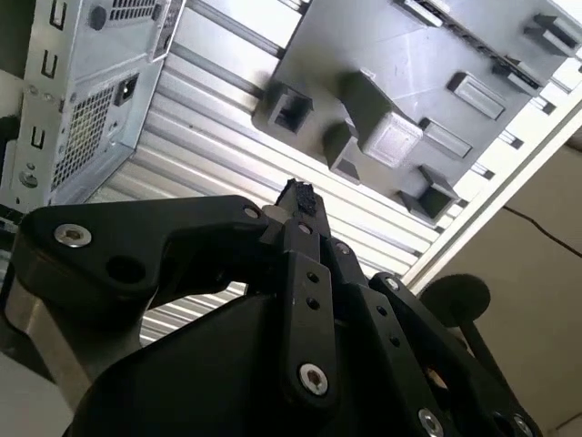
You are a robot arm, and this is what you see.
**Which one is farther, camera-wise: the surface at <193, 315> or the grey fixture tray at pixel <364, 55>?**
the surface at <193, 315>

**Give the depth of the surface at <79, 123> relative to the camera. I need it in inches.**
~9.2 in

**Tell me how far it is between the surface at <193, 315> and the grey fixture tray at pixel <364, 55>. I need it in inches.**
~14.6 in

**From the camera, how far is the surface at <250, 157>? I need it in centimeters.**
~36.3 cm

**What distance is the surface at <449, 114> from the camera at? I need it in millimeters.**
~334 mm

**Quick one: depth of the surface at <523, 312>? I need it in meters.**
~1.675 m

